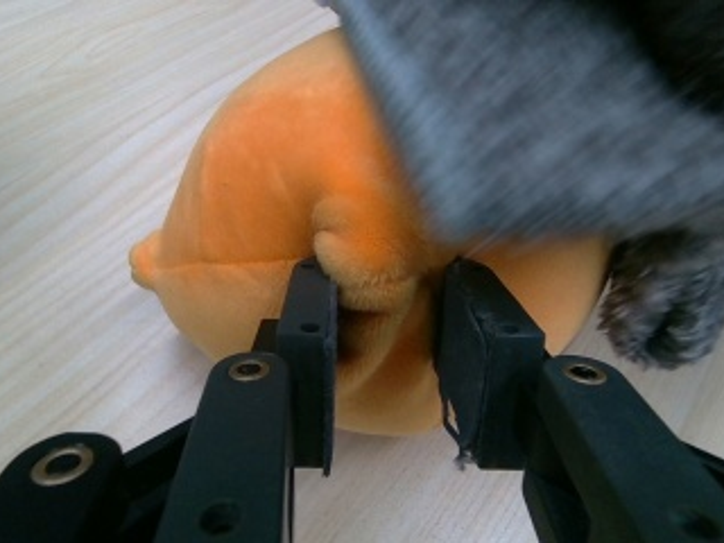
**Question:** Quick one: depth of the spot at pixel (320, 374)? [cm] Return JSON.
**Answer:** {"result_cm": 7.6}

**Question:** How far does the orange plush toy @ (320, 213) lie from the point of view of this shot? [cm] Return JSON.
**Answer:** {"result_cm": 9.2}

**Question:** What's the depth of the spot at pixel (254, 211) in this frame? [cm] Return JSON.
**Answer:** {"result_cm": 9.9}

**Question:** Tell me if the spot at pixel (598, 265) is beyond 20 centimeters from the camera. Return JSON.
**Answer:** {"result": false}

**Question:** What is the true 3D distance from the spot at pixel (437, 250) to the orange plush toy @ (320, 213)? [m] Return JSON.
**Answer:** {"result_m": 0.024}

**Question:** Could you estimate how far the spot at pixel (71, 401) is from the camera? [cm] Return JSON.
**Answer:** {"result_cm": 16.4}

